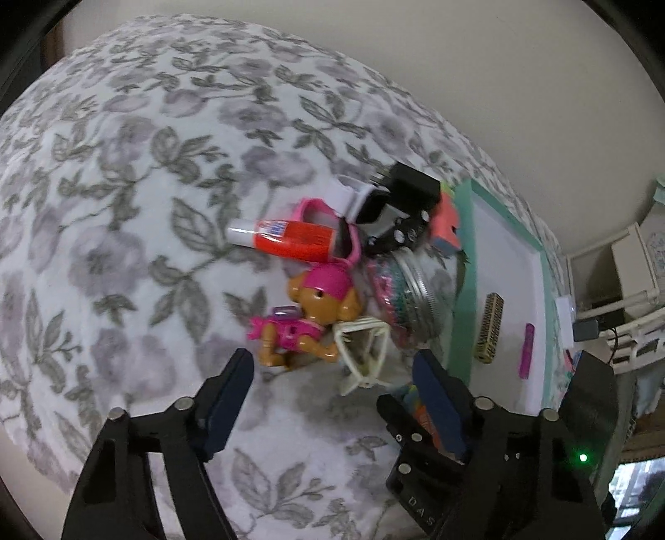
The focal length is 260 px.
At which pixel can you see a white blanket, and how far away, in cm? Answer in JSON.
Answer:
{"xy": [136, 173], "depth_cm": 15.4}

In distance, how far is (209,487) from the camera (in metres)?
0.041

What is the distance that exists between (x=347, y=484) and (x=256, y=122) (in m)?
0.339

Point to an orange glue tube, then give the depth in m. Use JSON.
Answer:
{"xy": [286, 239], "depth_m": 0.162}

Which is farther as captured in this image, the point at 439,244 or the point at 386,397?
the point at 439,244

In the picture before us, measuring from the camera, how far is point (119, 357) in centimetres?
12.3

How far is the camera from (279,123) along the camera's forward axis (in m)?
0.223

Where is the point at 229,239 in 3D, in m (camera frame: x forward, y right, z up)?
(0.170, -0.072, 0.033)

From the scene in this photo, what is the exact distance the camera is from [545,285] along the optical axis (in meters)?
0.324

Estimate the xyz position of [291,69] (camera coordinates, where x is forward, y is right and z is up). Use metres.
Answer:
(0.260, -0.055, 0.302)

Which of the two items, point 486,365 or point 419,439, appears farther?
point 486,365

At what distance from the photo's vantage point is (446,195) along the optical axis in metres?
0.262

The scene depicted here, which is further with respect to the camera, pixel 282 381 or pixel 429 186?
pixel 429 186

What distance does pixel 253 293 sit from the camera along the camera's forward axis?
173 mm

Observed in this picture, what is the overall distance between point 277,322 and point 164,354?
0.267 feet

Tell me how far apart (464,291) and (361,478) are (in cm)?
20.0

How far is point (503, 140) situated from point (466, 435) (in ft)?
1.826

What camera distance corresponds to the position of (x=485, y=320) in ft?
0.813

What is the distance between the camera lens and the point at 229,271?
6.68 inches
